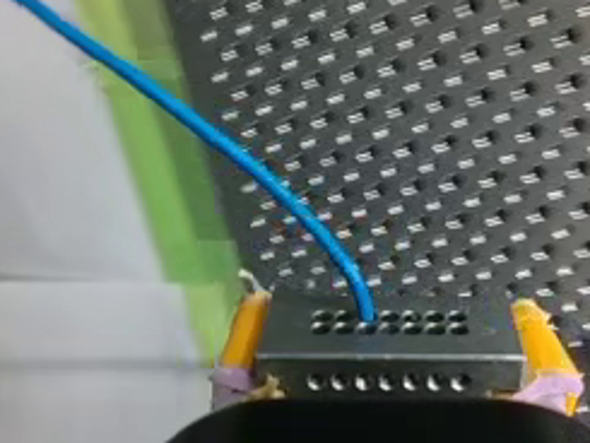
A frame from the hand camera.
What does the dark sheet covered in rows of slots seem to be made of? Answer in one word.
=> Metal
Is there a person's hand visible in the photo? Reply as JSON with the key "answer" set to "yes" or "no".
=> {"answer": "no"}
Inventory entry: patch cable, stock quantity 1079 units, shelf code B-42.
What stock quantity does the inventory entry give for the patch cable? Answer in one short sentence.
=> The stock quantity is 1079 units.
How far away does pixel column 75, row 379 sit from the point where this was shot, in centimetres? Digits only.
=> 52.5
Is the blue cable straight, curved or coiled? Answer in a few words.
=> Gently curved
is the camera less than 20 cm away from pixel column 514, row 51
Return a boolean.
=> false
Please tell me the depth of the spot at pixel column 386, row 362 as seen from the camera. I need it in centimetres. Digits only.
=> 11.0
